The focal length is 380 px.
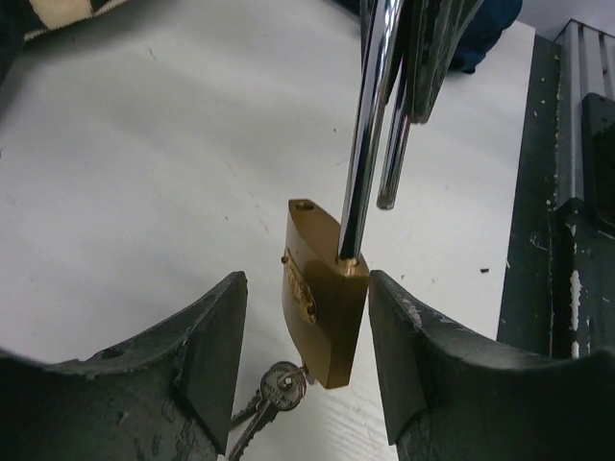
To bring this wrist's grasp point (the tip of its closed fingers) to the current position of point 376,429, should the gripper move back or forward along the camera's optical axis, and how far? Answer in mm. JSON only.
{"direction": "forward", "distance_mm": 25}

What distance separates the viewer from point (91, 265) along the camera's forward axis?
0.192 m

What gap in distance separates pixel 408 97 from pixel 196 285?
143 millimetres

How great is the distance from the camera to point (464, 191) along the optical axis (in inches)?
11.05

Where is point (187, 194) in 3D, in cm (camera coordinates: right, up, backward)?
(-7.7, 2.2, -22.9)

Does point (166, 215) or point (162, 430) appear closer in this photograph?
point (162, 430)

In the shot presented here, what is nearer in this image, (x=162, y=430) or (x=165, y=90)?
(x=162, y=430)

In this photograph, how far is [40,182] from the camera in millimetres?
213

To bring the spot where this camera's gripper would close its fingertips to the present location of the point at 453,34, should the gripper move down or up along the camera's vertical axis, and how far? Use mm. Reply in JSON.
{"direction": "up", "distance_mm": 73}

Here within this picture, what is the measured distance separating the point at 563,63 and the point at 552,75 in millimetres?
37

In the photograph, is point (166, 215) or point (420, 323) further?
point (166, 215)

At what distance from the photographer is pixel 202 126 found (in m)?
0.264

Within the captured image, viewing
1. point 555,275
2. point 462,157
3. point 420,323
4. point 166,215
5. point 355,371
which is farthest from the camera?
point 462,157

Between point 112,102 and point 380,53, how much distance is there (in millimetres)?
239

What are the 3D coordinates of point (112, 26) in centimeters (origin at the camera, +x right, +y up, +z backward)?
(-16.8, 17.1, -31.0)

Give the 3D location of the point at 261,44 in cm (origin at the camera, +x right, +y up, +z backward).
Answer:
(-4.7, 16.8, -33.8)

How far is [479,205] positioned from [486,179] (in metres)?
0.032

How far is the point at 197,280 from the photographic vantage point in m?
0.198

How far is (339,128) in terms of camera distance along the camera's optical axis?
293 mm

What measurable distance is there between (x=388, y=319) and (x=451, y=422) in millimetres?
48

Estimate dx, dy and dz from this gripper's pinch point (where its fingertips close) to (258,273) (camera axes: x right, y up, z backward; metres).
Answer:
(-0.028, -0.005, -0.059)

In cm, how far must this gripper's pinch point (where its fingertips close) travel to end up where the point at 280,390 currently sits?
5.6

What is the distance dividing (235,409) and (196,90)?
8.96 inches

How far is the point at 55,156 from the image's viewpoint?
22.6cm

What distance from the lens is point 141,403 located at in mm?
57

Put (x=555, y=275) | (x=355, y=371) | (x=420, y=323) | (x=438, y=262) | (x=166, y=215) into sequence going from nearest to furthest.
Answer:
(x=420, y=323), (x=355, y=371), (x=166, y=215), (x=438, y=262), (x=555, y=275)

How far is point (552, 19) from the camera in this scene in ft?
1.757
